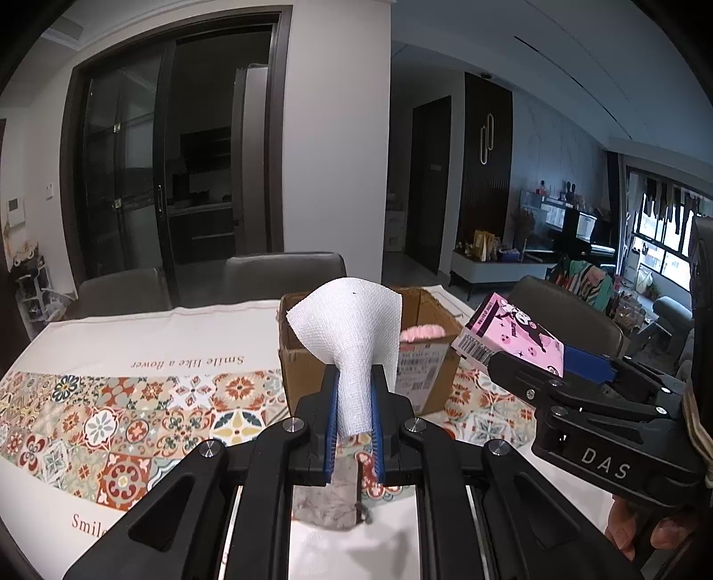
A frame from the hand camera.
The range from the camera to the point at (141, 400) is 0.358 metres.
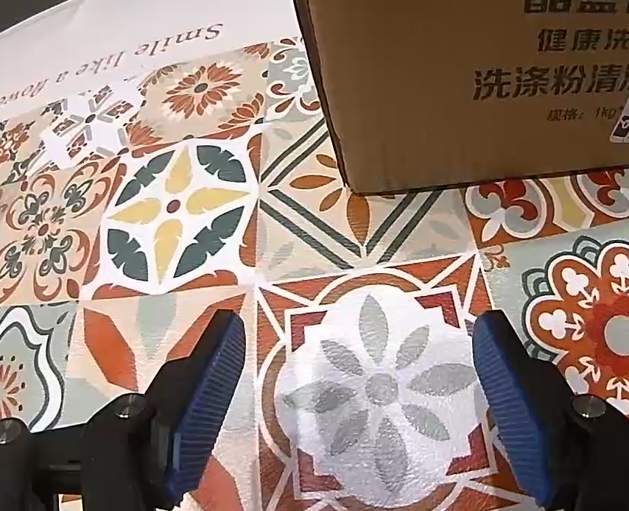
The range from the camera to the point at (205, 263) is 0.194 metres.
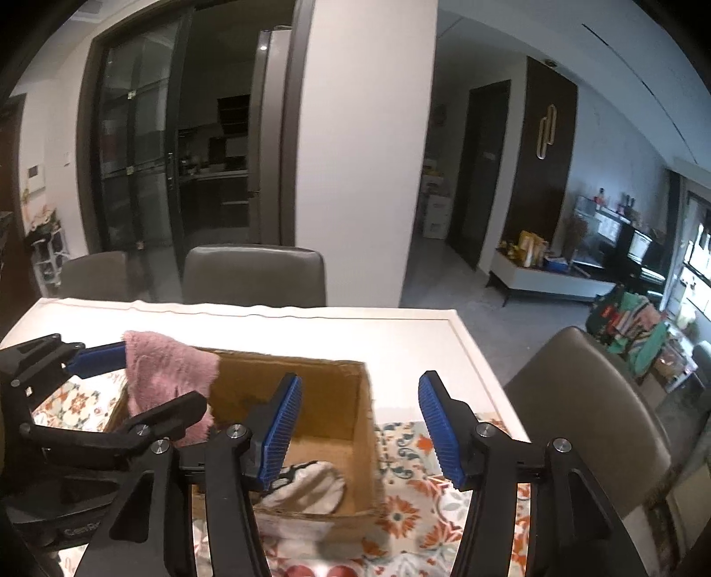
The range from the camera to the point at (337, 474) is 0.251 metres.
